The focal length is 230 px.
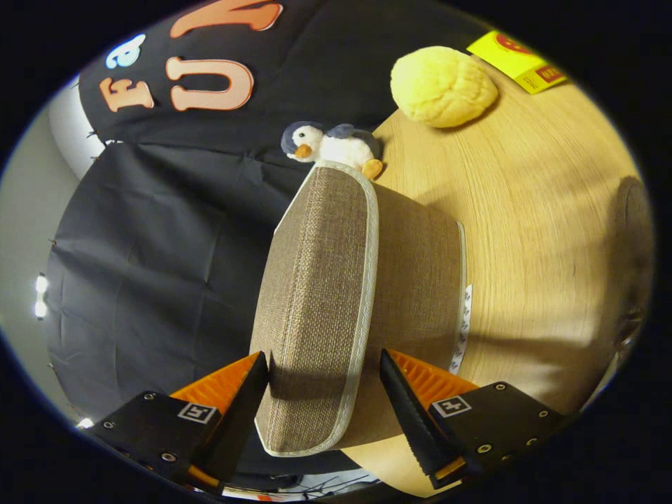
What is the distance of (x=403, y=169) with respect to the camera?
39.0cm

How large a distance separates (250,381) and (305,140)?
17.92 inches

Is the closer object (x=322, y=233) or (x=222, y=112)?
(x=322, y=233)

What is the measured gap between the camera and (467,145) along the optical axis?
24.8 centimetres

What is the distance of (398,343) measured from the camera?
0.159 m

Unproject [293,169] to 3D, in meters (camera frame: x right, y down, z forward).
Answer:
(-0.172, -0.401, 0.896)

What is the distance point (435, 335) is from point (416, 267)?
0.241ft

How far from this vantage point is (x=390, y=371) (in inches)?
4.59

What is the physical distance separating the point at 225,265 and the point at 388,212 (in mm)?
766

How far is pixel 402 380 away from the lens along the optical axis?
0.327 feet

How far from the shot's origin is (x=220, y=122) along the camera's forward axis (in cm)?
64.6

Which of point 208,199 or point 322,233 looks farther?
point 208,199

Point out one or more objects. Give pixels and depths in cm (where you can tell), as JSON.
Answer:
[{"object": "yellow packet", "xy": [518, 59]}, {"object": "yellow bun-shaped soft toy", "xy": [444, 87]}, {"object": "wooden table", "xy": [539, 231]}, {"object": "storage box", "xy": [420, 280], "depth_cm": 18.4}, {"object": "plush penguin", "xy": [332, 147], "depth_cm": 42.3}]

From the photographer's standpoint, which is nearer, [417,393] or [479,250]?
[417,393]

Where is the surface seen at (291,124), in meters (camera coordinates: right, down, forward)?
(-0.089, -0.311, 0.412)

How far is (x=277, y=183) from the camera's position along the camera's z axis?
2.926 feet

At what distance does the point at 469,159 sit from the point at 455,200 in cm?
7.2

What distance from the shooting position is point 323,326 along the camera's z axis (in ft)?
0.418
